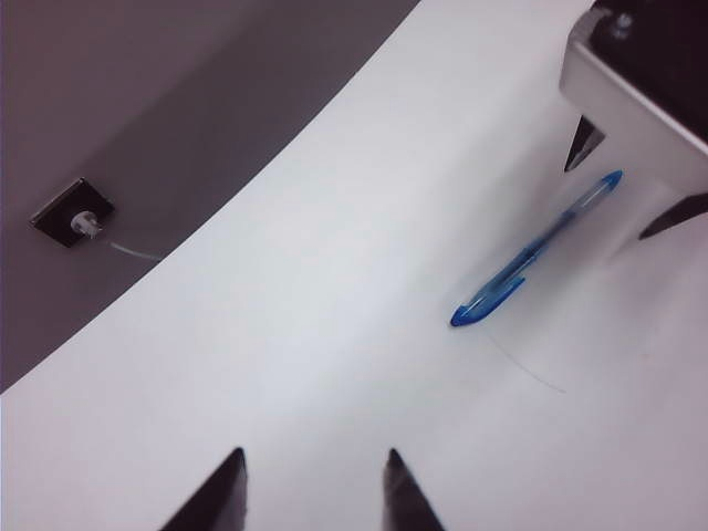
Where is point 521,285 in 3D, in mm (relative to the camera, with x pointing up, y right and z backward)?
(-12, 98, -310)

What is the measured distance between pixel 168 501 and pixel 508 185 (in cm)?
28.1

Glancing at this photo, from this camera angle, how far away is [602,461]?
27.2cm

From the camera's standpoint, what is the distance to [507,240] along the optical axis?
32.2 centimetres

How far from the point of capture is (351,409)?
0.291 meters

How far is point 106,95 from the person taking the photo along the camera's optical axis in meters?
0.509

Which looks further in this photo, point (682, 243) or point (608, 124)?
point (682, 243)

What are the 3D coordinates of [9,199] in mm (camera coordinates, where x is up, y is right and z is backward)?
(67, -354, -503)

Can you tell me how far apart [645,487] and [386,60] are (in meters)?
0.321

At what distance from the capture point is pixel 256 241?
0.332 m

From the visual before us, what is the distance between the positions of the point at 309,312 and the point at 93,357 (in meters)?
0.135

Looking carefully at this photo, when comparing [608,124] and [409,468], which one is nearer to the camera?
[608,124]

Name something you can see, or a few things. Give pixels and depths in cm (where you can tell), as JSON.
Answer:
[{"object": "thin cable", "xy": [133, 252]}, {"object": "pen", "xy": [539, 249], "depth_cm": 31.8}]

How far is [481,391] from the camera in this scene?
0.950ft

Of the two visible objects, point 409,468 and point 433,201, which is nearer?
point 409,468

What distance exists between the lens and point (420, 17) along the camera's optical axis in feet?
1.275

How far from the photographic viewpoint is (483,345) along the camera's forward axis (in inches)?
11.75

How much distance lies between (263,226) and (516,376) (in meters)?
0.185
